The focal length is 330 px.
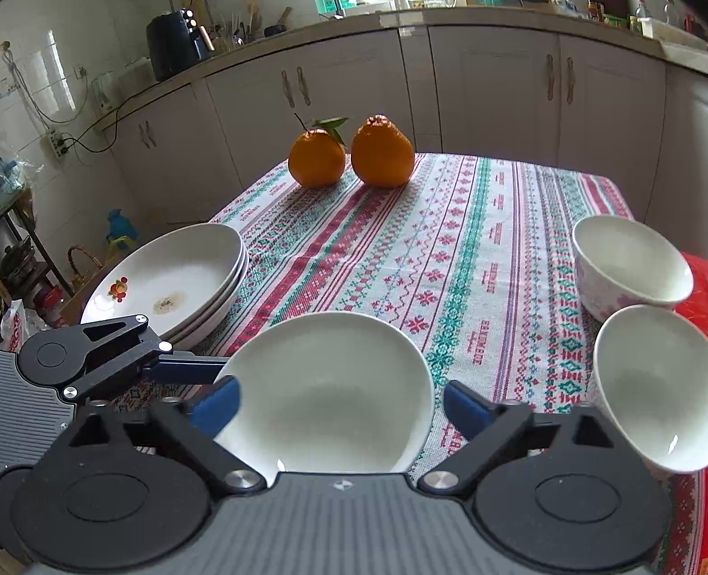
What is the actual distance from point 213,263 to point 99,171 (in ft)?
5.606

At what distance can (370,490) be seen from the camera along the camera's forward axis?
5.3cm

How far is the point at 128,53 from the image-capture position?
1.298m

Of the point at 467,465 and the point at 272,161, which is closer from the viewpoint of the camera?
the point at 467,465

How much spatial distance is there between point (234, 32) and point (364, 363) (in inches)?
68.87

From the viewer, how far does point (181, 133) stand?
1.237 metres

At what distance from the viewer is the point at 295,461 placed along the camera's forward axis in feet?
0.476

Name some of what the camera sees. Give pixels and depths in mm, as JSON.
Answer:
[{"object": "patterned tablecloth", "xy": [445, 265], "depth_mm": 290}]

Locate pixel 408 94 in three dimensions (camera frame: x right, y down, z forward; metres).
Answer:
(0.172, -0.595, 0.905)

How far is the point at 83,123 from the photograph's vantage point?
1191mm

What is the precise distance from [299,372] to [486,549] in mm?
137

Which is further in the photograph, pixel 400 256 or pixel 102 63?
pixel 102 63

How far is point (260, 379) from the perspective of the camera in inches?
6.29

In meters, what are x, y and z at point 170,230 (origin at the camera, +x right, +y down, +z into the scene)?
(-0.997, -0.325, 1.634)

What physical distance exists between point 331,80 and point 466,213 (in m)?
0.854

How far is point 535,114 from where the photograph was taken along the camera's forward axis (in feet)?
2.629

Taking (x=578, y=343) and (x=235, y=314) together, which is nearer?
(x=578, y=343)

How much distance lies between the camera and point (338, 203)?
1.342ft
